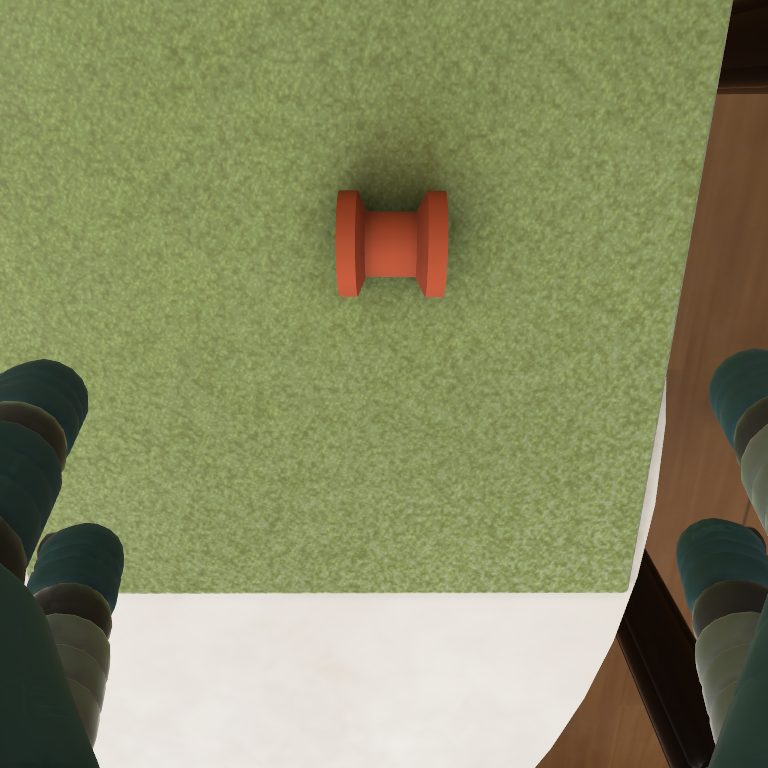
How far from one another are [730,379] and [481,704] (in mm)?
465

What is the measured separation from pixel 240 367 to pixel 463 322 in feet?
0.437

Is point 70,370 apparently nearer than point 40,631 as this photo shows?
No

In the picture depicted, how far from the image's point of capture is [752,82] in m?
0.432

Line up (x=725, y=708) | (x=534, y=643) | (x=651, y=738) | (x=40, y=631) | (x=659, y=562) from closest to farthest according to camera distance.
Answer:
(x=40, y=631) → (x=725, y=708) → (x=534, y=643) → (x=659, y=562) → (x=651, y=738)

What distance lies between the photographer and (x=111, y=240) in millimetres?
348

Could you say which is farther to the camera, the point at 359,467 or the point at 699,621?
the point at 359,467

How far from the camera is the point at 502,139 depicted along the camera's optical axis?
32.3 cm

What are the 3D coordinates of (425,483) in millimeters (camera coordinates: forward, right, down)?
(408, 27, 64)

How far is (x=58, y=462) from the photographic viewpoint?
0.096m

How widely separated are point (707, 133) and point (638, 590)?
1.725 ft

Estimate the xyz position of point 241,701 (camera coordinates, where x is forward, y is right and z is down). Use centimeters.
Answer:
(50.3, -11.2, 25.0)

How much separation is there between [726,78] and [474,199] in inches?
10.54

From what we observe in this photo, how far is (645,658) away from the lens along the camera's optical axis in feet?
2.049

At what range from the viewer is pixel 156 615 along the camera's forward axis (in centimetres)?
46.8

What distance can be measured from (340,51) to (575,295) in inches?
6.93

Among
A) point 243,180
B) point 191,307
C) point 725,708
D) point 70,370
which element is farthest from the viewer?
point 191,307

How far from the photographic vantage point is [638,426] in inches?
15.30

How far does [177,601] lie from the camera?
0.462 m

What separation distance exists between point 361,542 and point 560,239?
0.756 feet

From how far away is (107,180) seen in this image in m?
0.335

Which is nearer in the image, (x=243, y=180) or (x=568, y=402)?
(x=243, y=180)

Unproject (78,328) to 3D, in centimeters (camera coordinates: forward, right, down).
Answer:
(36.9, -17.7, -3.2)
